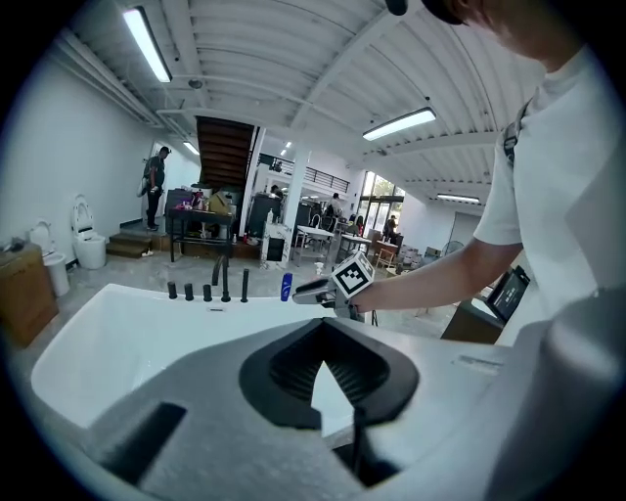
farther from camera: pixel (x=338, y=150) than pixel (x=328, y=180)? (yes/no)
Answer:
No.
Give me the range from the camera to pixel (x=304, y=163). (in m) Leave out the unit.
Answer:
2.87
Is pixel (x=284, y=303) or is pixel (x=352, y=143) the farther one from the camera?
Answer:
pixel (x=352, y=143)
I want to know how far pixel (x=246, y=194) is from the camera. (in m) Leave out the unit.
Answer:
2.75
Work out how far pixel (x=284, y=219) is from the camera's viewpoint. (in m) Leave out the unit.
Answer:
3.04
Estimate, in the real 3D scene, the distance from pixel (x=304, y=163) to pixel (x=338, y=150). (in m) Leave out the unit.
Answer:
0.95
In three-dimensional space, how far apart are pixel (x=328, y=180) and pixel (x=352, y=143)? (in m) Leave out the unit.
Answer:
3.03
